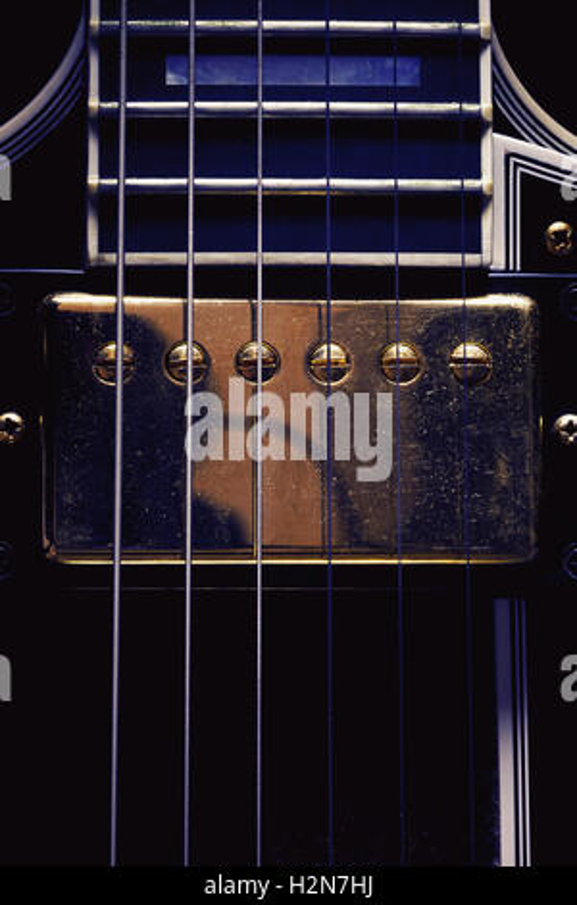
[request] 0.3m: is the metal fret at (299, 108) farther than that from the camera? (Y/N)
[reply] N
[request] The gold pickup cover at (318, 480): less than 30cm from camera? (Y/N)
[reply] Y
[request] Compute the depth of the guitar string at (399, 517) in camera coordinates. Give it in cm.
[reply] Estimated at 20.8cm.
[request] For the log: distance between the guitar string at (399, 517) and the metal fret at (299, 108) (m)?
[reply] About 0.060m, straight-line.
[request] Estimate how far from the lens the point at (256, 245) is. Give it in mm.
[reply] Maybe 208mm.
